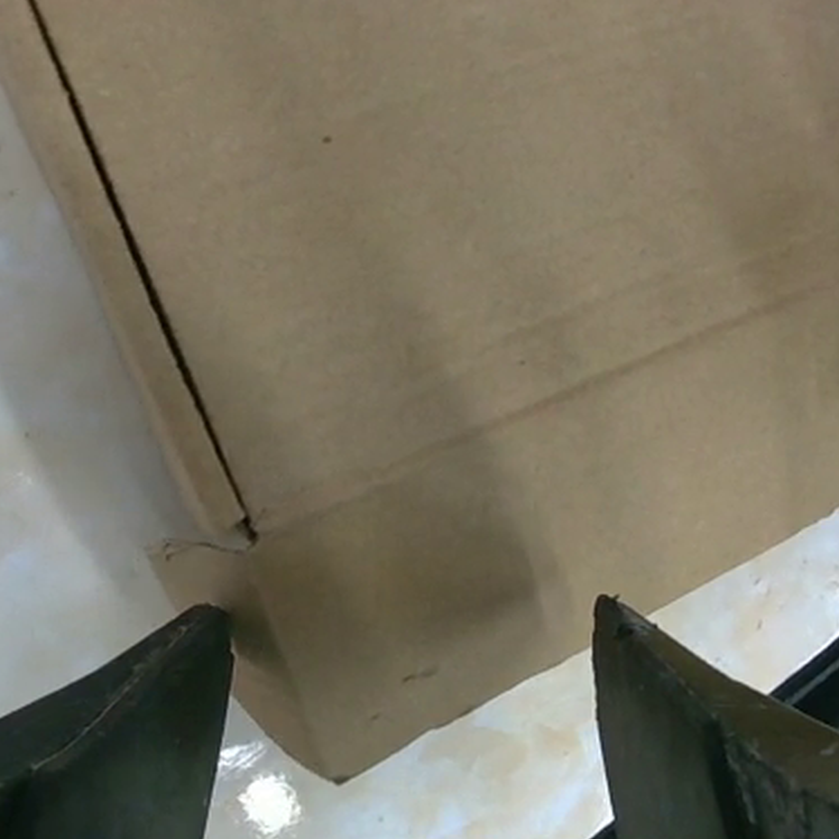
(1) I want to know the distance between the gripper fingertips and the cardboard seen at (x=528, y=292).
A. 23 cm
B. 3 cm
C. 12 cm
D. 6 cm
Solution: D. 6 cm
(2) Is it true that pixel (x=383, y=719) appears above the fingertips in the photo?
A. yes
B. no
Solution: B. no
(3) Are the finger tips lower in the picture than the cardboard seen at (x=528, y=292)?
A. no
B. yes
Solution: B. yes
